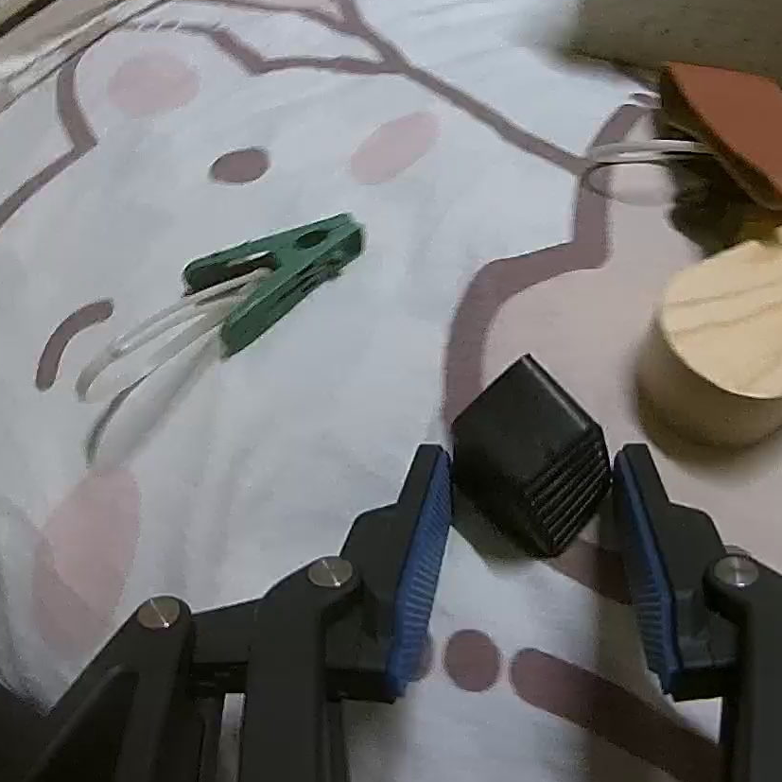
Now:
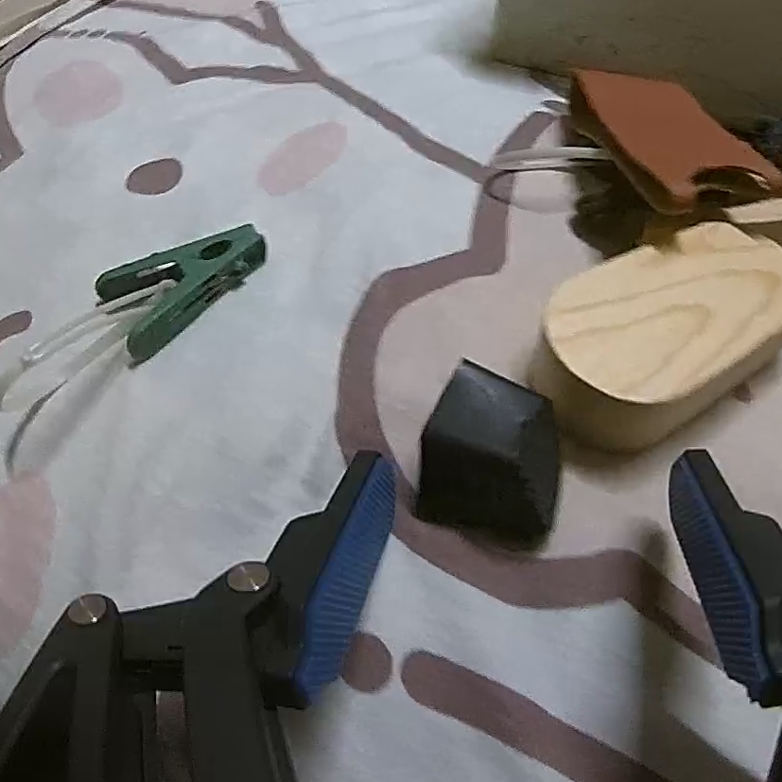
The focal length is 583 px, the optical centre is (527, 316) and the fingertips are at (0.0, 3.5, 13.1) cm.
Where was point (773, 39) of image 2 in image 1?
out of view
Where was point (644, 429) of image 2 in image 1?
[753, 425]
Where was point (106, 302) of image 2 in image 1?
[195, 291]
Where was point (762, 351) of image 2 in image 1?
out of view
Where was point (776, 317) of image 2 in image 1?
out of view
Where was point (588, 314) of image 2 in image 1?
[700, 309]
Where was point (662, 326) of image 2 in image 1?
[771, 322]
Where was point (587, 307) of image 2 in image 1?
[698, 302]
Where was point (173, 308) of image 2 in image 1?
[268, 298]
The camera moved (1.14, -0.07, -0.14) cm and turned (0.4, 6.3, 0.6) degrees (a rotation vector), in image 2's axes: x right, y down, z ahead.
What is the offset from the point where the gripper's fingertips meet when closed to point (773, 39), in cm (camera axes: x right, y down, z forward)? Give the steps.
Same point in image 1: out of view, so can't triangulate
Depth ≈ 23.5 cm
Right of the camera ≈ 11.7 cm
Down from the camera ≈ -13.1 cm
Offset = (right, down, depth) − fingertips = (11.7, -13.1, 23.5) − (0.0, 3.5, 13.1) = (11.7, -16.6, 10.4) cm
Between the fingers? no
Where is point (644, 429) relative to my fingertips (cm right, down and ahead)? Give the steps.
Same point in image 1: (753, 425)
Lens distortion: too large to triangulate
Depth ≈ 13.2 cm
Right of the camera = (x − centre x) × depth / focal length = (644 − 527) × 13.2 / 583 = 2.6 cm
Down from the camera = (y − centre y) × depth / focal length = (429 − 316) × 13.2 / 583 = 2.6 cm
Offset = (right, down, depth) − fingertips = (2.6, 2.6, 13.2) − (0.0, 3.5, 13.1) = (2.6, -0.9, 0.1) cm
Between the fingers? maybe
